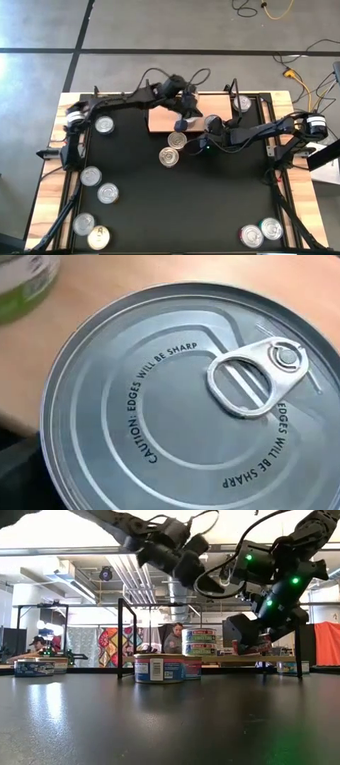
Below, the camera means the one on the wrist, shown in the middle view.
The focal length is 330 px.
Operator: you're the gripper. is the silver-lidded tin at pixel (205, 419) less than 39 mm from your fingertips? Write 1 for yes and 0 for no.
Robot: 1
